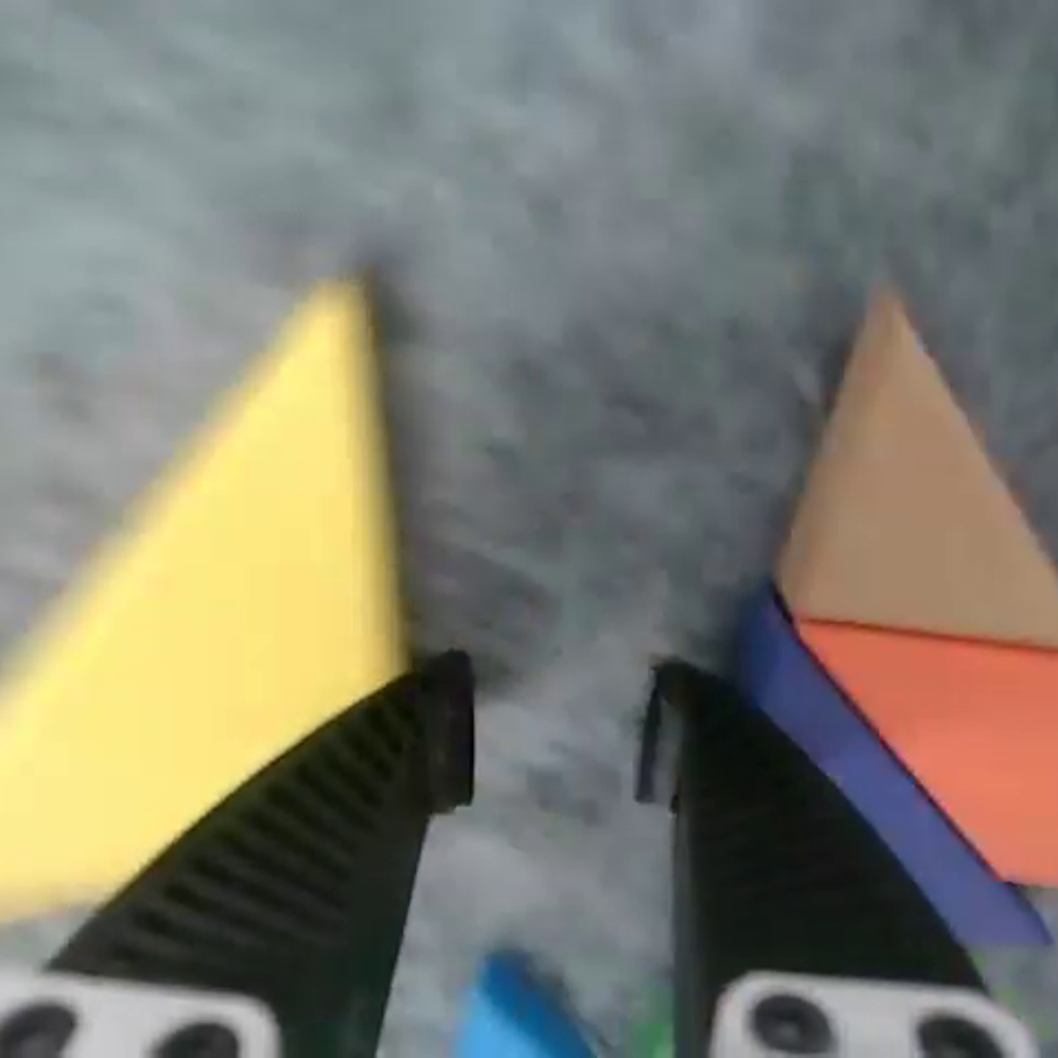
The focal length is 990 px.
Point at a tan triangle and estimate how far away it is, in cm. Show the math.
Pixel: (911, 534)
Edge pixels: (784, 590), (993, 467)
Size in the image = √((993 - 784)² + (590 - 467)²) = 243 px
True size ≈ 2.5 cm
Distance from the camera = focal length × true size / size in the image = 990 × 2.5 / 243 = 10.2 cm
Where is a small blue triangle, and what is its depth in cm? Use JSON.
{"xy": [514, 1019], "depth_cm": 14.4}
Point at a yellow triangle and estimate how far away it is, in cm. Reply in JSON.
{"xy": [234, 618], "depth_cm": 11.6}
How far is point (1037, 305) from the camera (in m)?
0.099
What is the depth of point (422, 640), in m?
0.121
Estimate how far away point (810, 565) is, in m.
0.108
